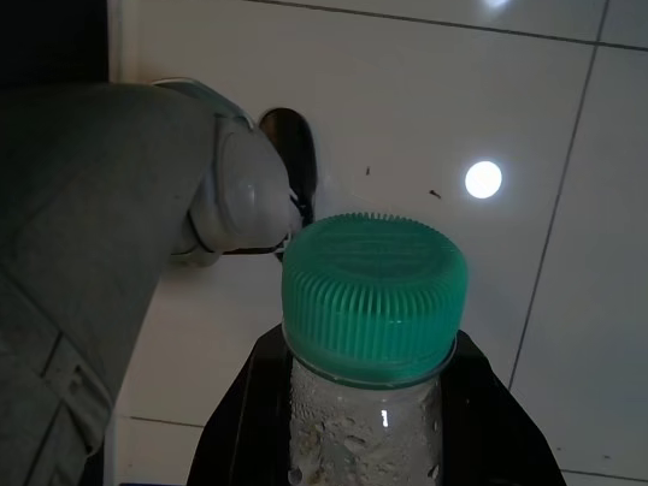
Query: In terms of distance to the camera, which is greater: pixel x=563, y=270 or the ribbed green screw cap at x=372, y=294?
Result: Pixel x=563, y=270
Query: What distance is pixel x=84, y=356 from the camera at? Roughly is fine.
Result: 12 cm
Query: 30 cm: is pixel x=243, y=82 farther than that from the camera?
Result: Yes
Query: Quick one: depth of pixel x=420, y=189? Roughly is fine.
Result: 63 cm
